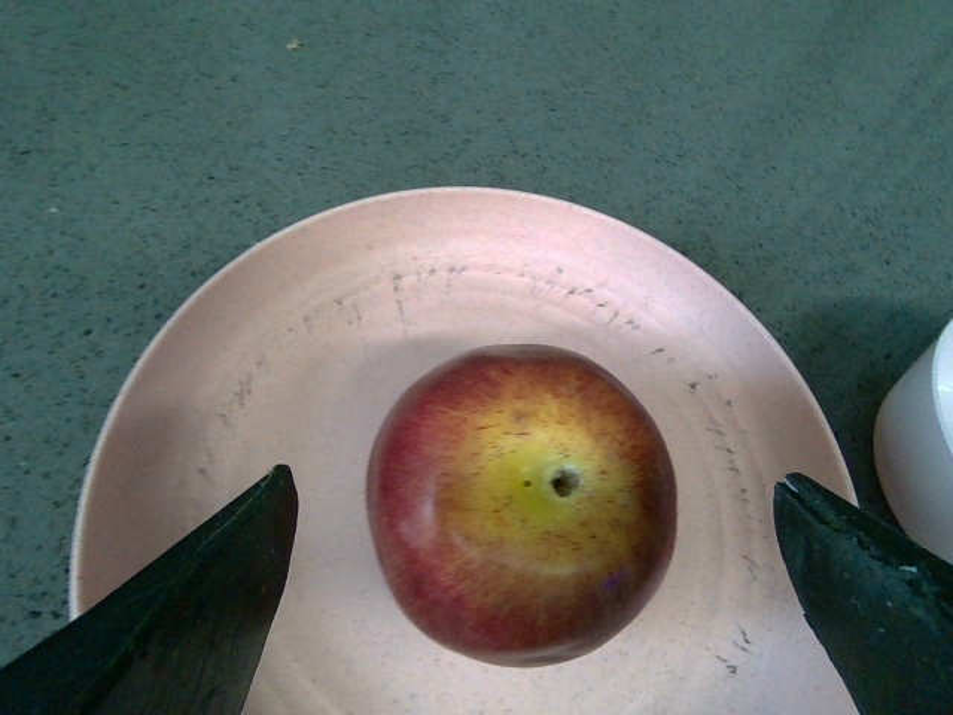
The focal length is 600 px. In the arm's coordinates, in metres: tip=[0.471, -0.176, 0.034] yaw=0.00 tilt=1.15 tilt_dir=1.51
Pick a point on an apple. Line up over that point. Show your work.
Apple: pixel (521, 477)
Going straight down, the gripper lands at: (502, 535)
Gap right in the picture: about 0.004 m
Gap up in the picture: about 0.012 m
Picture right, in the arm's axes = (cos(yaw), sin(yaw)) = (cos(0.00), sin(0.00)) = (1.000, 0.000)
Picture up, in the arm's axes = (-sin(yaw), cos(yaw)) = (0.000, 1.000)
Move = gap right * picture right + gap up * picture up = 0.004 * (1.000, 0.000) + 0.012 * (0.000, 1.000) = (0.004, 0.012) m
Goal = tip + move = (0.471, -0.176) + (0.004, 0.012) = (0.475, -0.164) m
Distance to move = sqrt(0.004^2 + 0.012^2) = 0.013 m
Lined up already (within 0.02 m)? 0.013 < 0.02, so yes
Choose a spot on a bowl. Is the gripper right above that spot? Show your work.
Bowl: pixel (915, 417)
Going straight down, the gripper lands at: (502, 535)
Gap right in the picture: about 0.146 m
Gap up in the picture: about 0.060 m
Picture right, in the arm's axes = (cos(yaw), sin(yaw)) = (cos(0.00), sin(0.00)) = (1.000, 0.000)
Picture up, in the arm's axes = (-sin(yaw), cos(yaw)) = (0.000, 1.000)
Move = gap right * picture right + gap up * picture up = 0.146 * (1.000, 0.000) + 0.060 * (0.000, 1.000) = (0.146, 0.060) m
Goal = tip + move = (0.471, -0.176) + (0.146, 0.060) = (0.617, -0.116) m
Distance to move = sqrt(0.146^2 + 0.060^2) = 0.158 m
Lined up (within 0.02 m)? 0.158 >= 0.02, so no
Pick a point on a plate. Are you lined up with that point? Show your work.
Plate: pixel (283, 364)
Going straight down, the gripper lands at: (502, 535)
Gap right in the picture: about -0.063 m
Gap up in the picture: about 0.077 m
Picture right, in the arm's axes = (cos(yaw), sin(yaw)) = (cos(0.00), sin(0.00)) = (1.000, 0.000)
Picture up, in the arm's axes = (-sin(yaw), cos(yaw)) = (0.000, 1.000)
Move = gap right * picture right + gap up * picture up = -0.063 * (1.000, 0.000) + 0.077 * (0.000, 1.000) = (-0.063, 0.077) m
Goal = tip + move = (0.471, -0.176) + (-0.063, 0.077) = (0.408, -0.099) m
Distance to move = sqrt((-0.063)^2 + 0.077^2) = 0.099 m
Lined up (within 0.02 m)? 0.099 >= 0.02, so no
